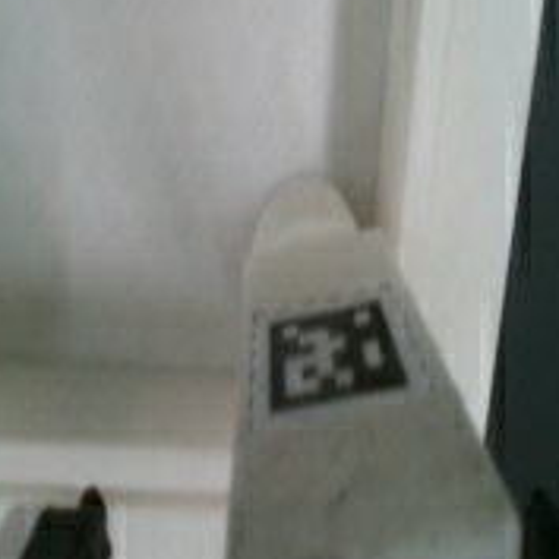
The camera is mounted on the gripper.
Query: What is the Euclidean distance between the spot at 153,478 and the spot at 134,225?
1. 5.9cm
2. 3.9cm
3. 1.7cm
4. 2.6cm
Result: 2.
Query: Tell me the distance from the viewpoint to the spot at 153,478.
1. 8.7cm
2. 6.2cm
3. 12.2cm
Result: 3.
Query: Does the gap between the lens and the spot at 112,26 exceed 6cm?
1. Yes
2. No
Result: 1.
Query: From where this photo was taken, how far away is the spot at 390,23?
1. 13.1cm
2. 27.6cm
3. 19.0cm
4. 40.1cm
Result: 1.
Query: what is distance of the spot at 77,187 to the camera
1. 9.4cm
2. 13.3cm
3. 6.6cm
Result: 2.
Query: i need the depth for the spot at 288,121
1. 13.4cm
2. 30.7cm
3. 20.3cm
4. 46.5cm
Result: 1.
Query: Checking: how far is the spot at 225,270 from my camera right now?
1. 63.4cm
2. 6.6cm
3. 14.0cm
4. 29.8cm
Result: 3.
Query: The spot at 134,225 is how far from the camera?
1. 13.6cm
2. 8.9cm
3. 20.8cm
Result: 1.
